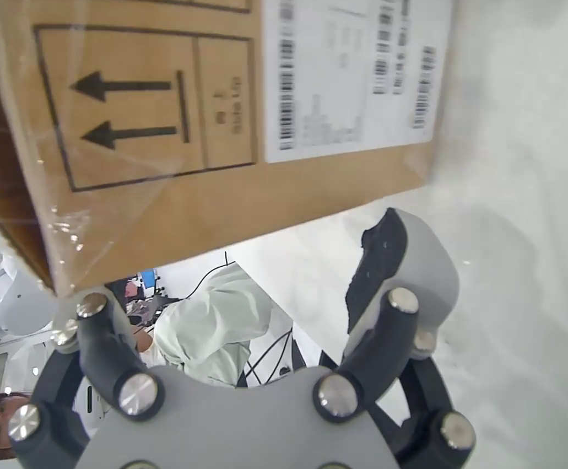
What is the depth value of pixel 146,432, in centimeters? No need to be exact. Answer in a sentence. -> Pixel 146,432 lies at roughly 5 centimeters from the camera.
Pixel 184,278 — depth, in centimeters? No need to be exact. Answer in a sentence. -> Looking through the camera, pixel 184,278 is about 296 centimeters away.
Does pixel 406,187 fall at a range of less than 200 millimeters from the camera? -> yes
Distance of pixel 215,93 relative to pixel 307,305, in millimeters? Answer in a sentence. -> The real-world distance between pixel 307,305 and pixel 215,93 is approximately 233 millimeters.
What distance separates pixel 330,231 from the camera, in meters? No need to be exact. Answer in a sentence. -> Seen from the camera, pixel 330,231 lies at a depth of 0.21 meters.
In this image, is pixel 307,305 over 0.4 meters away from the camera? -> no
